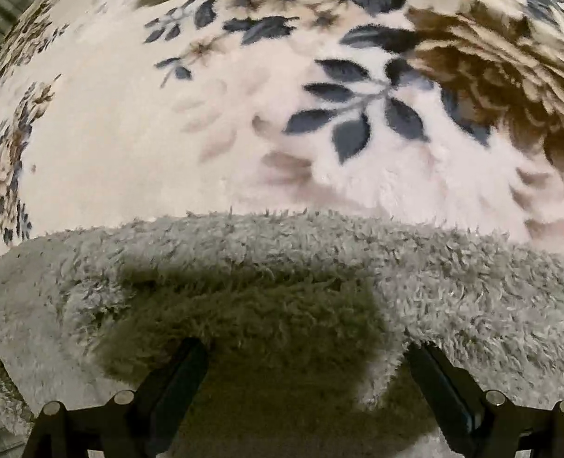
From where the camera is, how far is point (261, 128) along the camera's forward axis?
5.53 inches

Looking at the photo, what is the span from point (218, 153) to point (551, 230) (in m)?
0.187

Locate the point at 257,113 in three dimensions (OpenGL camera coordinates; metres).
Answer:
(-0.014, 0.061, -0.143)

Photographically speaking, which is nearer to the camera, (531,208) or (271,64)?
(531,208)

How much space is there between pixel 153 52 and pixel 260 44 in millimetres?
88

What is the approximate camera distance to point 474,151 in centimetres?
11.8

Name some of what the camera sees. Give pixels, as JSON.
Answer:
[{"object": "fluffy grey towel", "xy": [490, 297]}]

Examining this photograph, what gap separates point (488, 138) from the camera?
0.387 feet

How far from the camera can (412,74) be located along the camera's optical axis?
0.131 m

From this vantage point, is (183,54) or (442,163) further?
(183,54)

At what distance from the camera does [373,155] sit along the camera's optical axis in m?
0.127

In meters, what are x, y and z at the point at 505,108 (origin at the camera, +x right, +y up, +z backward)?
(0.126, 0.076, -0.117)

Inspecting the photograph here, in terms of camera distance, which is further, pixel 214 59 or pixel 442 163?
pixel 214 59

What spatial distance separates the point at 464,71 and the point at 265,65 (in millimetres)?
118

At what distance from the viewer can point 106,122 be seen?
0.542ft

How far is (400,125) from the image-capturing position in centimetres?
12.8

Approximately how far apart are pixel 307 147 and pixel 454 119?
0.265ft

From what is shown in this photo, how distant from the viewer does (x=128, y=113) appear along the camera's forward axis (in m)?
0.162
